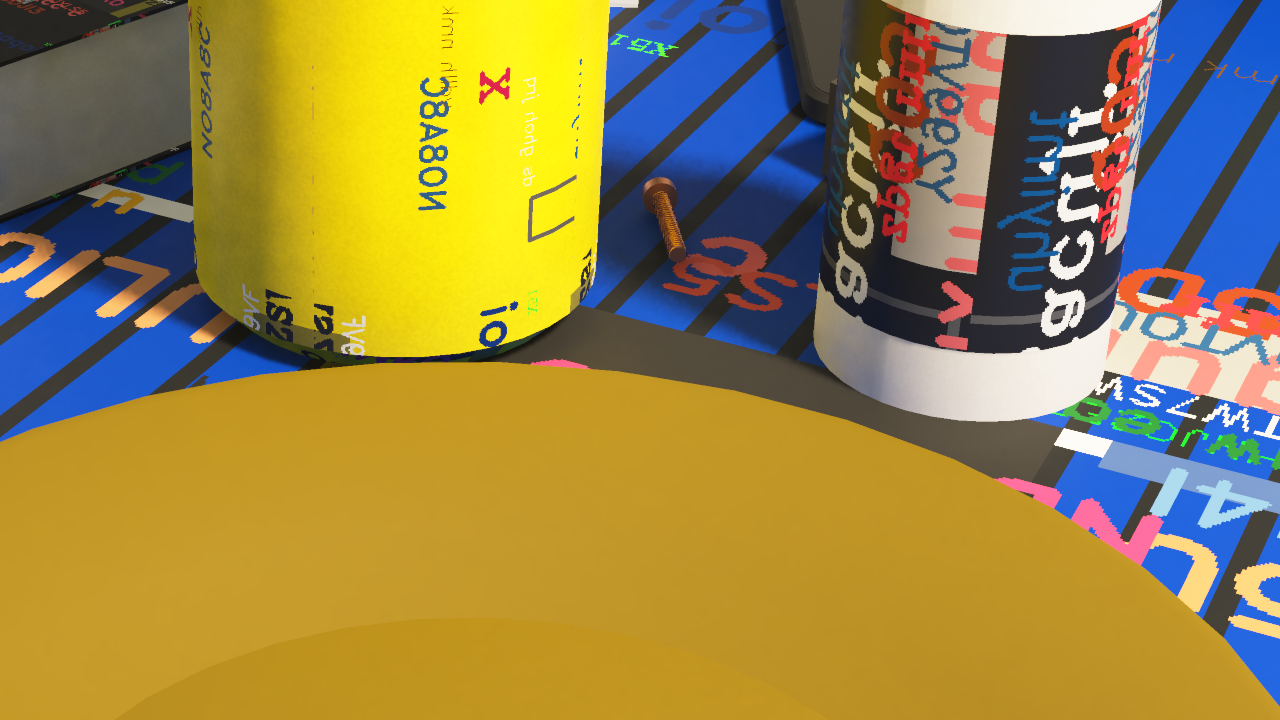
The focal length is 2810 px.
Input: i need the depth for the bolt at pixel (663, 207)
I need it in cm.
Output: The range from the camera to the bolt at pixel (663, 207) is 60 centimetres.
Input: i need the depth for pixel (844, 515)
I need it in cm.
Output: The range from the camera to pixel (844, 515) is 47 centimetres.
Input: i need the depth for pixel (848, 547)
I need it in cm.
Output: The range from the camera to pixel (848, 547) is 47 centimetres.
